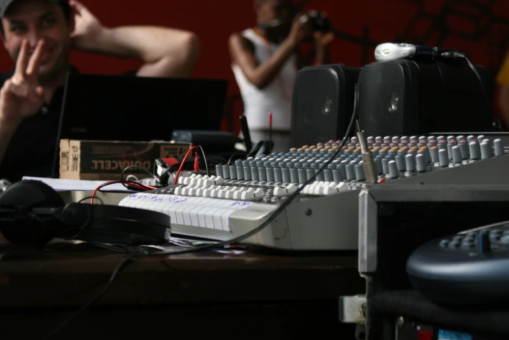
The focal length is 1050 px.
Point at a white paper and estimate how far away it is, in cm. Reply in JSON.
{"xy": [77, 185], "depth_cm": 181.0}
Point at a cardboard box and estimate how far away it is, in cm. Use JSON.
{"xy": [113, 157], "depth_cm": 205.9}
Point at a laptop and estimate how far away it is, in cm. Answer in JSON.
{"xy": [138, 107], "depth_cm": 222.5}
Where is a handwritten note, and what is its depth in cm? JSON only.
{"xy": [188, 208], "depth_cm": 142.2}
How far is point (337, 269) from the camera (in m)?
1.284
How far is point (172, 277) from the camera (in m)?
1.246
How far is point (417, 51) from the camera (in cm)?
178.6
